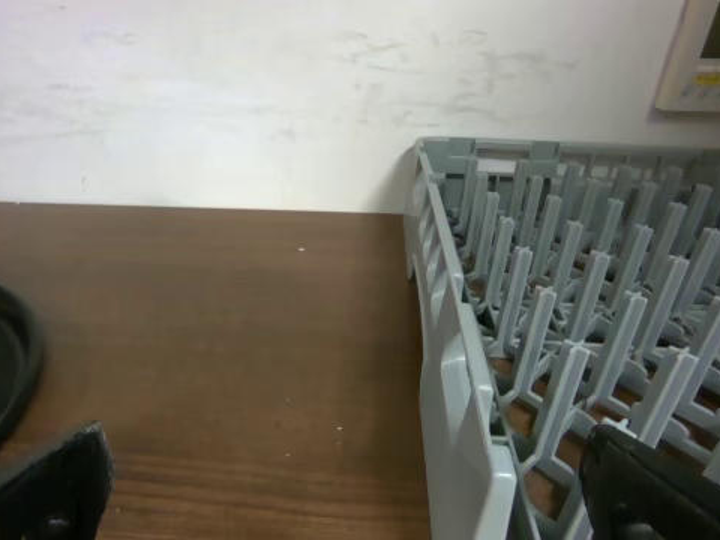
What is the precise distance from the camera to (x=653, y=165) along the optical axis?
0.564 metres

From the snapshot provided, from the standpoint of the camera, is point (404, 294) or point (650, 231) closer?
point (650, 231)

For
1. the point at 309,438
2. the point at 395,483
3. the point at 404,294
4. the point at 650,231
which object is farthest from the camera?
the point at 404,294

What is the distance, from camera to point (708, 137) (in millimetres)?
571

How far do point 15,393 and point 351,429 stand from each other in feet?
0.740

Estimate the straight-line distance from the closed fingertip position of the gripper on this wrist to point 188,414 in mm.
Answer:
258

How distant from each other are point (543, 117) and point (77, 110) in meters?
0.550

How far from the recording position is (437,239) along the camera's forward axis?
35.4 cm

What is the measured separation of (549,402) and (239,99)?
46.7 cm

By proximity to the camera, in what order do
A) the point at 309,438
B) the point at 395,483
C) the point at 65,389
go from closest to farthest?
the point at 395,483, the point at 309,438, the point at 65,389

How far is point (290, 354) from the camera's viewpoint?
0.380 m

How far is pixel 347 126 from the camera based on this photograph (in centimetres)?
57.4

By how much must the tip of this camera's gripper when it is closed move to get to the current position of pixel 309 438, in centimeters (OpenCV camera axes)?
(-2.8, 7.2, 21.3)

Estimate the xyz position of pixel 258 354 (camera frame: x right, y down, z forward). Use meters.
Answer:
(-0.079, 0.066, 0.379)

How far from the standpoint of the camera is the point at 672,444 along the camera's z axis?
30.8 cm

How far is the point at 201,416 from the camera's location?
12.57 inches

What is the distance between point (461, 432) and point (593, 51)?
0.483 metres

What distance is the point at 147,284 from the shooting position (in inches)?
18.15

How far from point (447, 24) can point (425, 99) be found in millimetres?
79

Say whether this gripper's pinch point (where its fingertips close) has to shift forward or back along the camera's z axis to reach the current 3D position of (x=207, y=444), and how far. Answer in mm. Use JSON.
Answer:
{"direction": "forward", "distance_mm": 205}

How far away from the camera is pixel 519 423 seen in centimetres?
32.1

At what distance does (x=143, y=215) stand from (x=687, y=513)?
0.629 metres

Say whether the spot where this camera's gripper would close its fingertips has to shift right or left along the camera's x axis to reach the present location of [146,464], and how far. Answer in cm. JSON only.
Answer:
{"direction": "left", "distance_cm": 12.3}

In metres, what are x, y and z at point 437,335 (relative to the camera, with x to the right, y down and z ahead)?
(0.047, 0.040, 0.299)

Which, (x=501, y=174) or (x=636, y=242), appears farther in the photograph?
(x=501, y=174)

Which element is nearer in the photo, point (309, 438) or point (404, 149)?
point (309, 438)

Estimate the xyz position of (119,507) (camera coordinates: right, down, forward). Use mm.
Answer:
(-132, 130, 259)
